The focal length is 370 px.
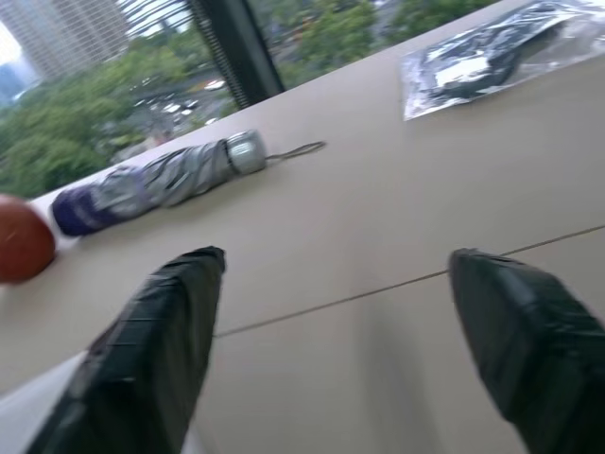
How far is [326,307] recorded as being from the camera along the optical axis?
174 mm

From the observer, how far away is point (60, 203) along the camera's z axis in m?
0.385

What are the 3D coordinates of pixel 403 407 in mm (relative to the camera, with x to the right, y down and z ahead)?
(35, 59, 122)

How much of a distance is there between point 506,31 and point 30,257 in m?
0.475

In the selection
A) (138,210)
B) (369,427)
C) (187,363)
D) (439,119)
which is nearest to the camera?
(187,363)

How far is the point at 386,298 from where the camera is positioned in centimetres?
16.3

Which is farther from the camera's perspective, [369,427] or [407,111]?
[407,111]

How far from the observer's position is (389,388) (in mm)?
130

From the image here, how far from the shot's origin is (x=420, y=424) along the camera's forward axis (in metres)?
0.116

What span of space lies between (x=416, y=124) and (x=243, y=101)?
520 millimetres

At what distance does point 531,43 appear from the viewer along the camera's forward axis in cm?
27.0

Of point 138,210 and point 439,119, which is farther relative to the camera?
point 138,210

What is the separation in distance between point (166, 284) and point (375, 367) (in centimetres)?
9.5

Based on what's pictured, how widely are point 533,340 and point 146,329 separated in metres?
0.066

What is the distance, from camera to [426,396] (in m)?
0.121

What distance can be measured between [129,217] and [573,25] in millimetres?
398

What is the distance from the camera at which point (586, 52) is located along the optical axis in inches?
9.70

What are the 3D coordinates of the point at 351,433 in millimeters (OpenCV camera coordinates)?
(18, 69, 124)

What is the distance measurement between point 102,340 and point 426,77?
0.321 meters

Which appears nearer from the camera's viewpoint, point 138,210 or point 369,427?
point 369,427

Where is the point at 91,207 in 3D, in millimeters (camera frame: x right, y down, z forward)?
(-207, -19, 371)

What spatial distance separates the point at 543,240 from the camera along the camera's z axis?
15.5cm

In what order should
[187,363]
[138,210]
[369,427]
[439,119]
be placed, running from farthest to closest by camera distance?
1. [138,210]
2. [439,119]
3. [369,427]
4. [187,363]
